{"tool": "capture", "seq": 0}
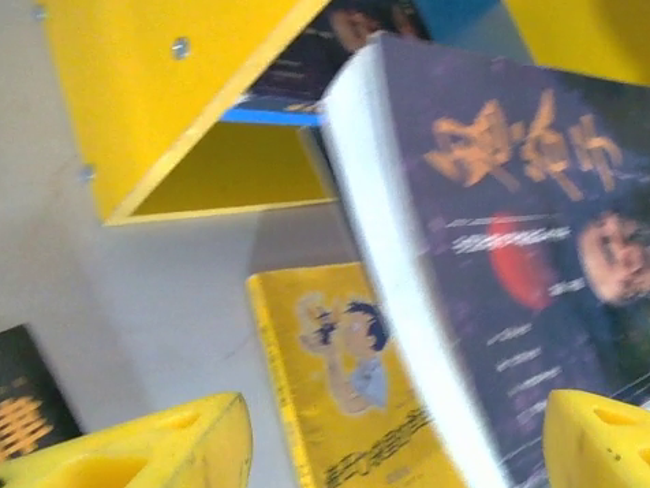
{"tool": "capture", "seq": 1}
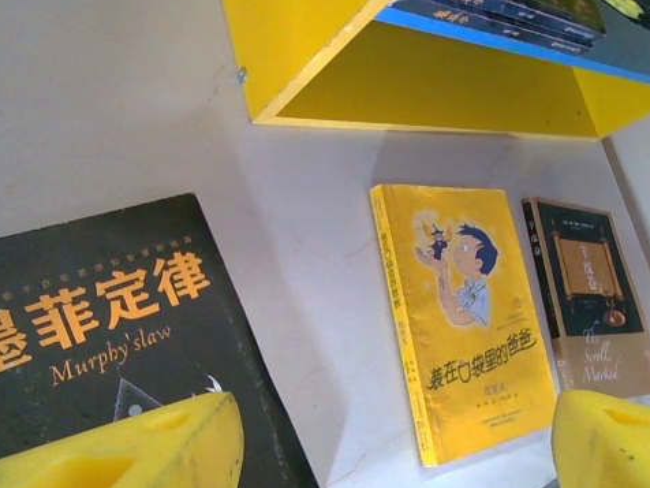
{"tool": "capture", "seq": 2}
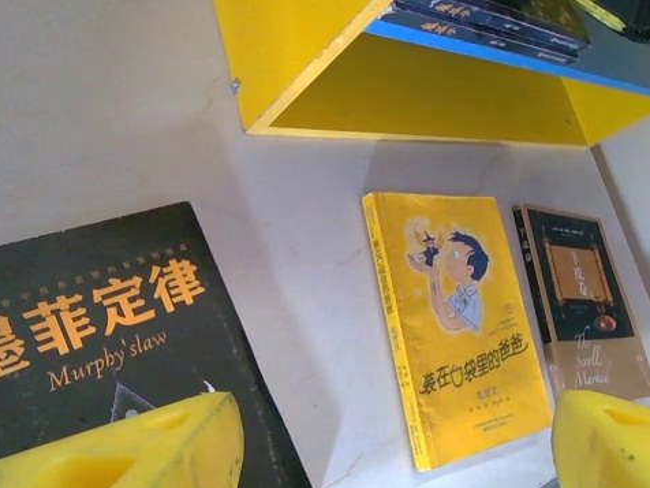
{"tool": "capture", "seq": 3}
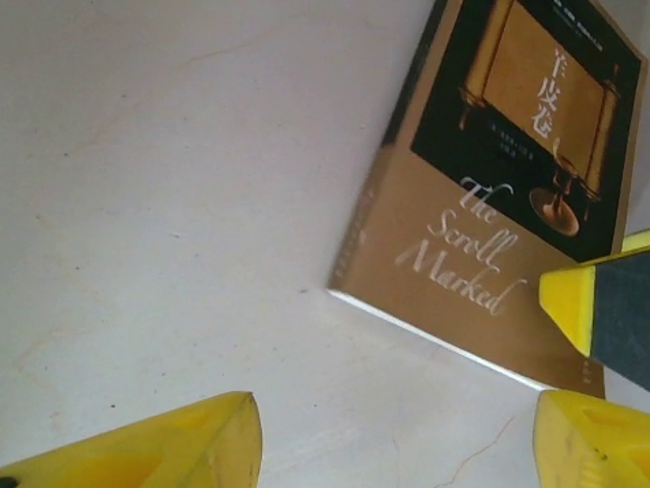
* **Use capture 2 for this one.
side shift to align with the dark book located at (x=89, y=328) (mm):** left: 154
